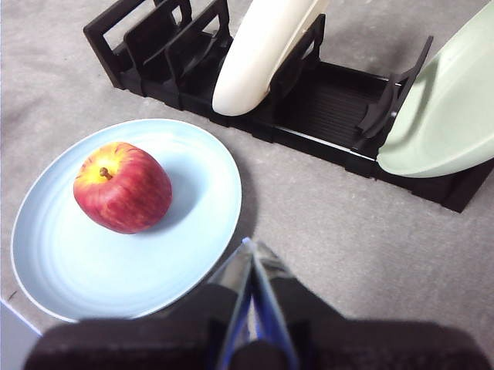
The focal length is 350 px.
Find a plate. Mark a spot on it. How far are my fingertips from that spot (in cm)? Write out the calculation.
Where the fingertips would meet: at (252, 250), depth ~ 13.4 cm
Plate: at (192, 231), depth ~ 30.1 cm
Ahead = object depth - fingertip depth = 30.1 - 13.4 = 16.7 cm
Right of the fingertips ~ -5.2 cm
Down from the fingertips ~ 1.6 cm
Straight-line distance = sqrt(ahead**2 + right**2 + down**2) = sqrt(16.7**2 + (-5.2)**2 + 1.6**2) = 17.6 cm
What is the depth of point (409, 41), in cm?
41.2
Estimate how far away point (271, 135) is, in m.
0.340
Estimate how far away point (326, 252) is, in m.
0.281
